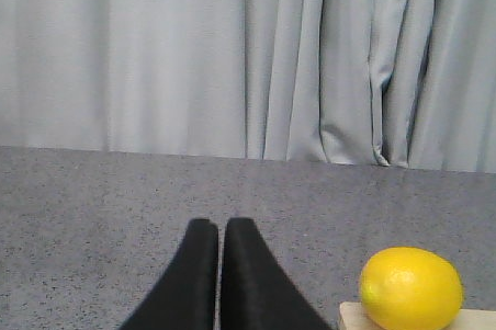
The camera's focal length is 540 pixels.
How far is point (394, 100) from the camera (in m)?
0.742
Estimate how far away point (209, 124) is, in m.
0.765
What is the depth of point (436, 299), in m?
0.396
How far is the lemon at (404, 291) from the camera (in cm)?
40.2
